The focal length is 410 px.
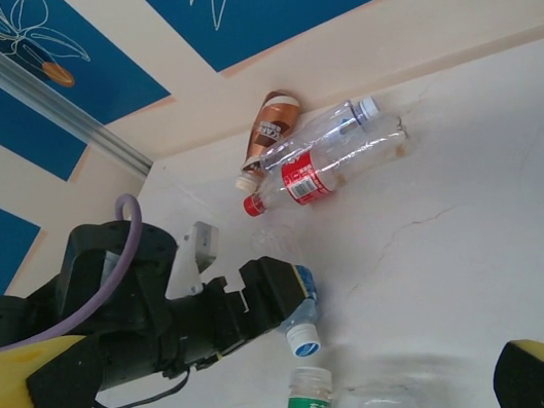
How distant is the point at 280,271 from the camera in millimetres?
369

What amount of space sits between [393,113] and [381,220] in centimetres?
16.4

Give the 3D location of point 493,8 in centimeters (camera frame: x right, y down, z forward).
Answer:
(25.0, -22.1, 44.6)

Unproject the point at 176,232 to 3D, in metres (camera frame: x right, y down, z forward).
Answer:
(-0.172, 0.052, 0.738)

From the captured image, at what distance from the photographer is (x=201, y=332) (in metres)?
0.337

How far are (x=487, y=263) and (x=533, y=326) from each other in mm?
67

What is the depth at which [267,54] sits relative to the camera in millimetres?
599

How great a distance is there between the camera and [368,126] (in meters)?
0.505

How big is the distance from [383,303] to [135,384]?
0.398m

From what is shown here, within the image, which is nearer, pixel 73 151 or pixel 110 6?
pixel 110 6

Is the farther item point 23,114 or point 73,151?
point 73,151

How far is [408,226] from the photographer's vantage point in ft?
1.436

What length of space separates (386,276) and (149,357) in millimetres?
248

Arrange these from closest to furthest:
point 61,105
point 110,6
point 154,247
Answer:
1. point 154,247
2. point 110,6
3. point 61,105

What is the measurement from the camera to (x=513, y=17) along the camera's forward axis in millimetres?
448

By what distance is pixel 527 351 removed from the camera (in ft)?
0.263

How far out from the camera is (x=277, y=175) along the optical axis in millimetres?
542

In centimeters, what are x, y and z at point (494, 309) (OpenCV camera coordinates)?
(19.4, 9.2, 33.9)

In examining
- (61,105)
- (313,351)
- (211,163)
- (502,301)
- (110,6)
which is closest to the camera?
(502,301)

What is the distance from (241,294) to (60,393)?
0.281 m

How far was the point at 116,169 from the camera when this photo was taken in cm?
95.2

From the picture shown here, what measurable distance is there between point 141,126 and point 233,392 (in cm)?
59.2

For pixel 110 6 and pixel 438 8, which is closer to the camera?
pixel 438 8
